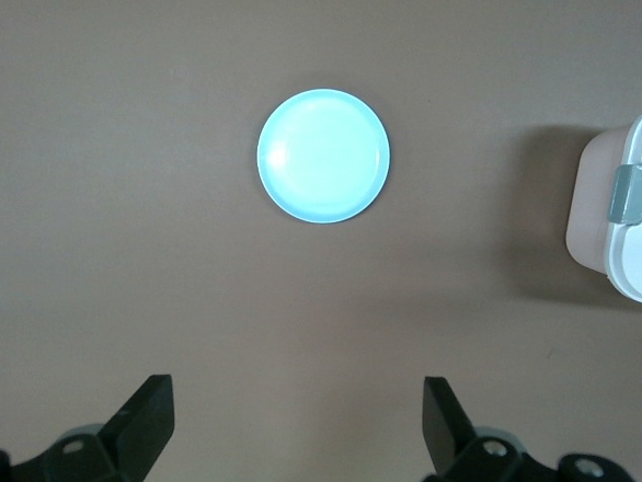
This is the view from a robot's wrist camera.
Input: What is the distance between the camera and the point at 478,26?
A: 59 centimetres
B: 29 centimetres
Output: A
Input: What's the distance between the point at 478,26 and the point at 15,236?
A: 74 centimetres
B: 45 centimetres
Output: A
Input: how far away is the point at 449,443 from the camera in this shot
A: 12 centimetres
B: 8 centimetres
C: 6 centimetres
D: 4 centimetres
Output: A
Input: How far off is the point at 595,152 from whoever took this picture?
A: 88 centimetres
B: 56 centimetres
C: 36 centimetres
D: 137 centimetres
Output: B
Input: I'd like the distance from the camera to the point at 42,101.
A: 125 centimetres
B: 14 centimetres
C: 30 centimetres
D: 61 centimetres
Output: D
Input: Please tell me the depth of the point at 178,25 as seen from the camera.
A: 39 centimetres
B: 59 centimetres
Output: B
